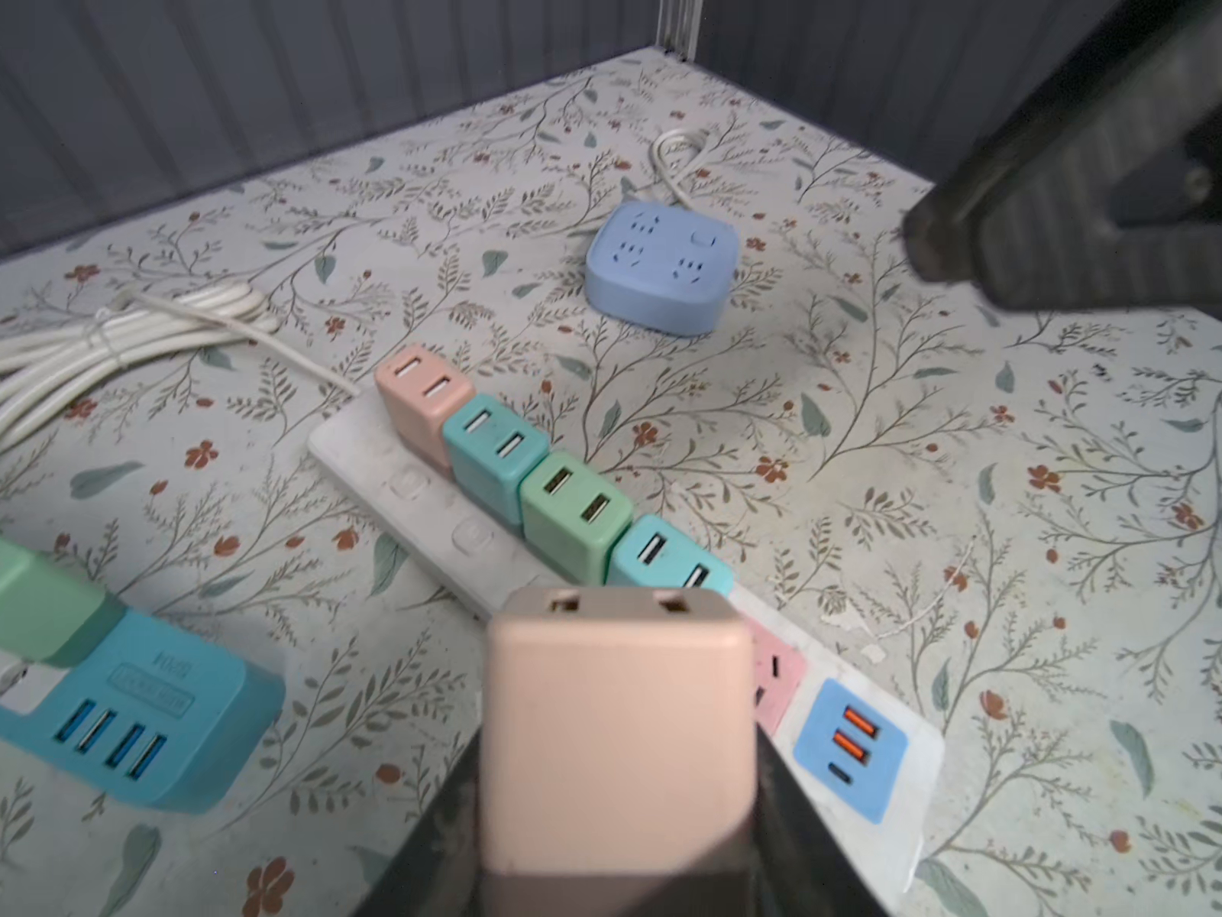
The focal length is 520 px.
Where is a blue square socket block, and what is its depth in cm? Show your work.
Position in the image: (664, 261)
Opposite edges: (590, 245), (731, 287)
Span in the image = √((731 - 590)² + (287 - 245)²) = 147 px
Real span ≈ 9.9 cm
Depth = focal length × real span / span in the image = 520 × 9.9 / 147 = 35.0 cm
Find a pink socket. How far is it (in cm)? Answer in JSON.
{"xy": [776, 684], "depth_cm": 20.3}
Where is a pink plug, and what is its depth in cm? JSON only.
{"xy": [617, 716], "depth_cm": 7.2}
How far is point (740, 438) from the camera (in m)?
0.308
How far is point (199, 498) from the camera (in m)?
0.265
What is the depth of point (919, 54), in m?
0.518
